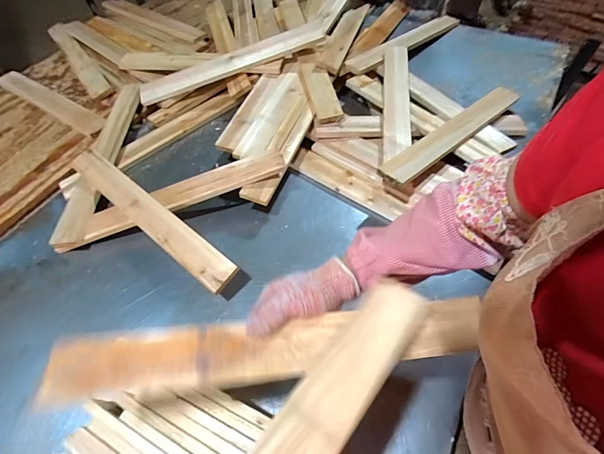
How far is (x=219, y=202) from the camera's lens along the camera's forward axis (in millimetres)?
738

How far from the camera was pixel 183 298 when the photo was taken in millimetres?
622

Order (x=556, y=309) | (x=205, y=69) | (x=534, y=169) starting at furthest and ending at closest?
(x=205, y=69), (x=534, y=169), (x=556, y=309)

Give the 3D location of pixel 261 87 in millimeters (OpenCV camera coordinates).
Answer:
(-97, -336, 820)

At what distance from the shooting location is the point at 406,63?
85.2 cm

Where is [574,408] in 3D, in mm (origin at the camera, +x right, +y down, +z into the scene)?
(155, 103, 193)

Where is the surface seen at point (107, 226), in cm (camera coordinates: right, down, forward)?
(-38.5, -0.1, 67.7)

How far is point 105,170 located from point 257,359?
1.834 ft

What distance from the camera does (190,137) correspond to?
86.6 cm

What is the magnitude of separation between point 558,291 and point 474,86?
32.98 inches

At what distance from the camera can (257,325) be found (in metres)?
0.374

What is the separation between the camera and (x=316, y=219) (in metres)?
0.712

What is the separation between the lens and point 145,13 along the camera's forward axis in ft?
3.872

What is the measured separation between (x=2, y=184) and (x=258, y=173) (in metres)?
0.600

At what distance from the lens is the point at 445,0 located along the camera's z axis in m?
0.968

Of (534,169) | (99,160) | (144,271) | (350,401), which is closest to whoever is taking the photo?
(534,169)

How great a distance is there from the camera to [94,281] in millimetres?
651

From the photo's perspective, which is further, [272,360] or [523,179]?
[272,360]

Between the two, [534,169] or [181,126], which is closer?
[534,169]

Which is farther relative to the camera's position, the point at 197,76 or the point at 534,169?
the point at 197,76

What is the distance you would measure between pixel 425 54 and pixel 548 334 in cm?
93.1

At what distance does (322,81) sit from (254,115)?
0.183 metres

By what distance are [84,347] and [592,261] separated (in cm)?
42.0
